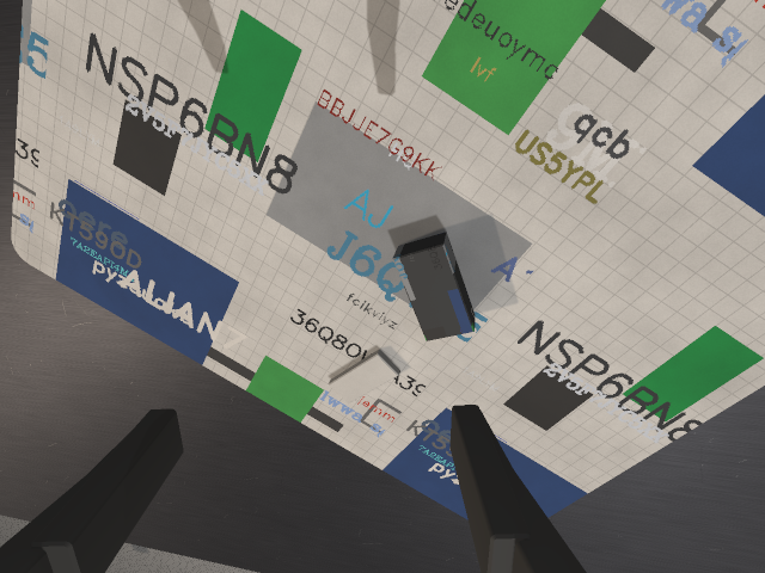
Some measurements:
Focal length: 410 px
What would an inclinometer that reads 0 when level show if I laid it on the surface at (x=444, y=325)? 0°
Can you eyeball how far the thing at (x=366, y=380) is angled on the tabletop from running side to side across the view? 43°
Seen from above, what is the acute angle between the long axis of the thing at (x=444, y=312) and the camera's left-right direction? 68°
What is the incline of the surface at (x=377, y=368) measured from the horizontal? 0°
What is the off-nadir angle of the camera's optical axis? 31°
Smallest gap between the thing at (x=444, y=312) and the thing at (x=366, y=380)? 4.2 centimetres
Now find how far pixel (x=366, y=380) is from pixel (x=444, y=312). 9.1 centimetres
